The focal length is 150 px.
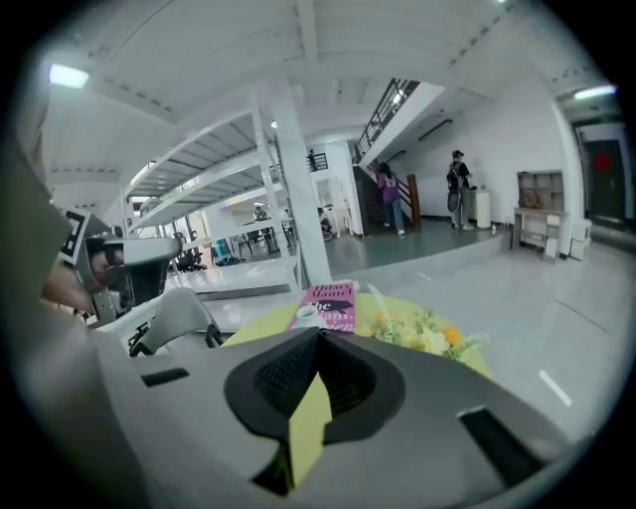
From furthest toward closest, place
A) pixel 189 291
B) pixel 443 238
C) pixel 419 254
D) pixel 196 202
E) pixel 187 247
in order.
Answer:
pixel 443 238 > pixel 419 254 > pixel 196 202 > pixel 187 247 > pixel 189 291

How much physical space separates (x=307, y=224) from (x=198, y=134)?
123.3cm

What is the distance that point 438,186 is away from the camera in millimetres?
3349

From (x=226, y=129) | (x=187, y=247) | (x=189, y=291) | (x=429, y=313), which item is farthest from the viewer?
(x=187, y=247)

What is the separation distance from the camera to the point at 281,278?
107.8 centimetres

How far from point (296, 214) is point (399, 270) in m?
1.40

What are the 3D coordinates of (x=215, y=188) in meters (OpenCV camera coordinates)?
(-0.907, -0.549, 1.099)

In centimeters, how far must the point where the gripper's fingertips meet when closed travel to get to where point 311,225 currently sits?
135.8

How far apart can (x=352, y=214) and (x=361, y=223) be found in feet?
1.35

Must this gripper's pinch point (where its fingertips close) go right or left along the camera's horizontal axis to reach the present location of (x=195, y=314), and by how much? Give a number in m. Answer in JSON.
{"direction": "left", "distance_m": 0.688}

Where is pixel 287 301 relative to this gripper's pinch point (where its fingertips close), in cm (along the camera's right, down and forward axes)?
(-34.6, 51.1, 150.2)

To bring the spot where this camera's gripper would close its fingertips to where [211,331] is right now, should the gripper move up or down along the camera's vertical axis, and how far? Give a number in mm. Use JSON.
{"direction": "down", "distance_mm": 325}

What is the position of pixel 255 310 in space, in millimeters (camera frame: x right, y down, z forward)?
(-700, 657, 1523)

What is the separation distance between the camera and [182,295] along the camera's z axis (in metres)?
0.67

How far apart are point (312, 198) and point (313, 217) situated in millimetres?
180

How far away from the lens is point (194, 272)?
68.68 inches

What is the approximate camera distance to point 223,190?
4.179 feet

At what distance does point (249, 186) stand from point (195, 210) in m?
0.86

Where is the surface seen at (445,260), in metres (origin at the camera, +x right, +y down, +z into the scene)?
(1.727, 0.133, 1.693)

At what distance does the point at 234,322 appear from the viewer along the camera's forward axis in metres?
1.35

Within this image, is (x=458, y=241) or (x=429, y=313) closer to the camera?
(x=429, y=313)

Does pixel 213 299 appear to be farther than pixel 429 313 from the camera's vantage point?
Yes

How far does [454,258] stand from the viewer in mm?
1683

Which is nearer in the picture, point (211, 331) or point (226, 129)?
point (211, 331)

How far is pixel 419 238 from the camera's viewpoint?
2479mm

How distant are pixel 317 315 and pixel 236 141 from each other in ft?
5.48

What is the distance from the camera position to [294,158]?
127.2 cm
